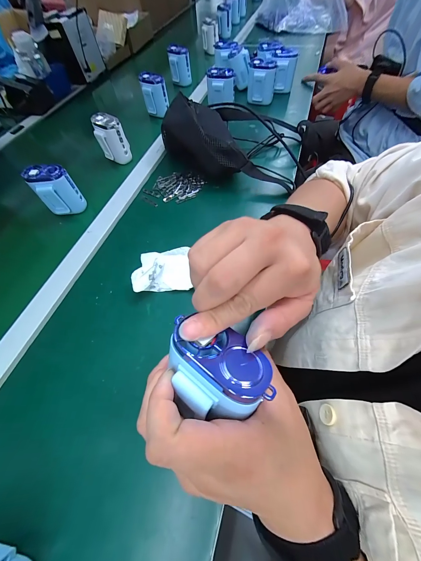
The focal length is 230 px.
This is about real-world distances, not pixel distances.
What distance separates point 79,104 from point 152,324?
2.852 feet

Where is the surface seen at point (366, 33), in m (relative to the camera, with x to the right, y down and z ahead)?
(0.796, -1.267, 1.153)

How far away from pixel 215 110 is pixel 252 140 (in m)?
0.105

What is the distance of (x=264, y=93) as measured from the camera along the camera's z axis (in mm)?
577

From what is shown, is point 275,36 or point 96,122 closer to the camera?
point 96,122

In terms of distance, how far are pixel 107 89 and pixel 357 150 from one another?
0.910 m

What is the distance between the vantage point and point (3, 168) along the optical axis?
62.2 centimetres

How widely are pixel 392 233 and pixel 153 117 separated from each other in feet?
2.242

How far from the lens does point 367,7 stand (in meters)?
1.053

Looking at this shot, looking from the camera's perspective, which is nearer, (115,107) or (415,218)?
(415,218)

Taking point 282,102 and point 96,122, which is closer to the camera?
point 96,122

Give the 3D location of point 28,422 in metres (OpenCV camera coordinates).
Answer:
(-0.213, 0.167, 0.264)

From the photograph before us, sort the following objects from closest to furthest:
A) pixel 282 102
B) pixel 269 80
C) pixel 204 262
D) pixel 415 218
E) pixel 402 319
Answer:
1. pixel 204 262
2. pixel 402 319
3. pixel 415 218
4. pixel 269 80
5. pixel 282 102

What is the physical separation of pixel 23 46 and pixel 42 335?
84.0 cm

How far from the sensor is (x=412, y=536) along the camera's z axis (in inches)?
4.92

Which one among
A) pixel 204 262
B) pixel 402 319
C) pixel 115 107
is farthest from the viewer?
pixel 115 107

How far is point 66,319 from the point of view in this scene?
1.061 feet

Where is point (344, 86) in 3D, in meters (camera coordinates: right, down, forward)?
(0.370, -0.536, 0.622)

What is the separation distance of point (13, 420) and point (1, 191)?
2.293ft

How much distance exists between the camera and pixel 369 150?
684 mm

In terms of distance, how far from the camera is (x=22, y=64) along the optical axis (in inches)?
25.82

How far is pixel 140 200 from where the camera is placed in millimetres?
451

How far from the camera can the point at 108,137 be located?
0.473 m
